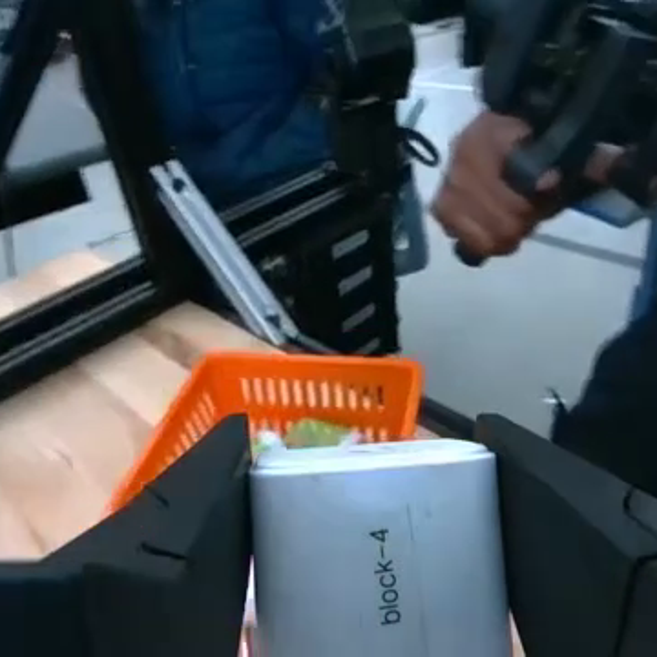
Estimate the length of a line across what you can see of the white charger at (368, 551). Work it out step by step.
True size ≈ 3.6 cm
Edges: (255, 555), (501, 547)
Apparent size = √((501 - 255)² + (555 - 547)²) = 246 px
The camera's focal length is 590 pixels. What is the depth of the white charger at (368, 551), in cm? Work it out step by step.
Depth = focal length × true size / apparent size = 590 × 3.6 / 246 = 8.6 cm
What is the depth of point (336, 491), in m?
0.085
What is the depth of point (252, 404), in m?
0.297
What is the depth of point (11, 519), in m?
0.301
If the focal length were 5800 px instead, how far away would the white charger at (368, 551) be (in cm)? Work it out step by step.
Depth = focal length × true size / apparent size = 5800 × 3.6 / 246 = 84.9 cm
